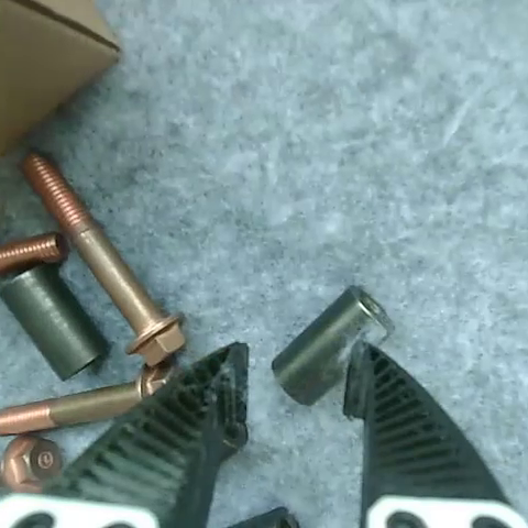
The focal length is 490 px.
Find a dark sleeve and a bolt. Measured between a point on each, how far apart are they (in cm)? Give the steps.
Dark sleeve: pixel (330, 344), depth ~ 13.6 cm
Bolt: pixel (102, 259), depth ~ 15.1 cm
Gap across the image ~ 7.2 cm
Depth gap = 15.1 - 13.6 = 1.5 cm
Distance = sqrt(gap across the image**2 + depth gap**2) = sqrt(7.2**2 + 1.5**2) = 7.4 cm
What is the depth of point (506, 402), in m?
0.14
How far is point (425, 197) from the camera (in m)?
0.14
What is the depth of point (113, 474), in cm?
8.2
